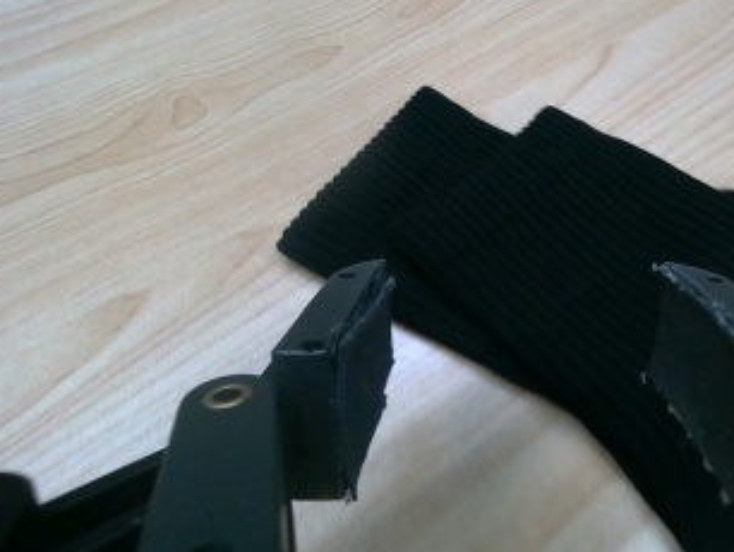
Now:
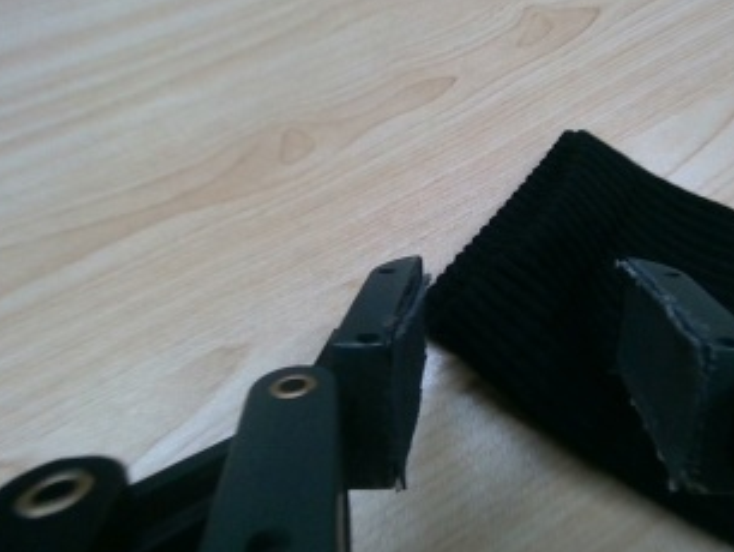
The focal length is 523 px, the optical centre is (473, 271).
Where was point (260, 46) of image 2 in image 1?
[148, 15]
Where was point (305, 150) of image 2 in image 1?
[197, 114]
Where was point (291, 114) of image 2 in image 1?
[182, 81]
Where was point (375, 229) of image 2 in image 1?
[265, 185]
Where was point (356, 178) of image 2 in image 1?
[247, 140]
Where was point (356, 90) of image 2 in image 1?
[246, 58]
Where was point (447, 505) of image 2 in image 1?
hidden
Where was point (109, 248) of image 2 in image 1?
[2, 210]
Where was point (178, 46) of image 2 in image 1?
[61, 13]
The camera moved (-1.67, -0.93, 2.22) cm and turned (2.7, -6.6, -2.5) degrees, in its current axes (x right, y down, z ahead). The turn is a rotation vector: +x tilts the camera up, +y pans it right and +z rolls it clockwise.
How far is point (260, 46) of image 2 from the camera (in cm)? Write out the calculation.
Same point in image 1: (148, 15)
Lens distortion: small
Corrected for the turn = (148, 15) rotated by (-2.7, 6.6, 2.5) degrees = (242, 47)
Disparity in x = 242 - 260 = -18 px
Pixels from centre = 242 - 473 = -231 px
Depth = (focal length * move right - pixels from centre * move ahead) / disparity = (523 * (-1.67) - (-231) * 2.22) / (-18) = (-873.41 - (-512.82)) / (-18) = -360.59 / (-18) = 20.0 cm
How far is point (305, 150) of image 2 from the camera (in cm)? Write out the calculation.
Same point in image 1: (197, 114)
Lens distortion: small
Corrected for the turn = (197, 114) rotated by (-2.7, 6.6, 2.5) degrees = (279, 138)
Disparity in x = 279 - 305 = -26 px
Pixels from centre = 279 - 473 = -194 px
Depth = (focal length * move right - pixels from centre * move ahead) / disparity = (523 * (-1.67) - (-194) * 2.22) / (-26) = (-873.41 - (-430.68)) / (-26) = -442.73 / (-26) = 17.0 cm
